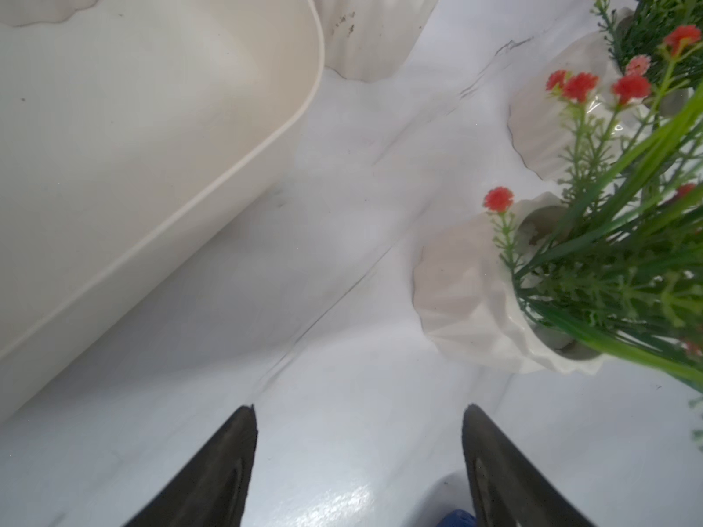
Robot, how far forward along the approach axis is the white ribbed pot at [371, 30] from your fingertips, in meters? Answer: 0.157 meters.
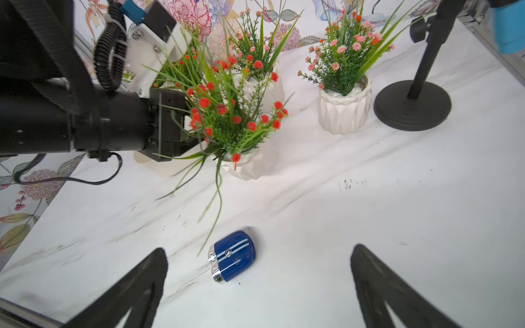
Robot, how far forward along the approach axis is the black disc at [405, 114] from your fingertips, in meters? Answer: 0.261 meters.
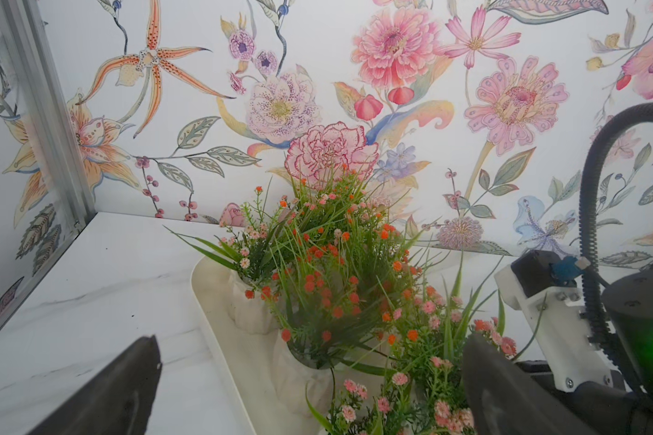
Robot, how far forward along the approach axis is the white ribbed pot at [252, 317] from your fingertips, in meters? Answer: 0.225 meters.
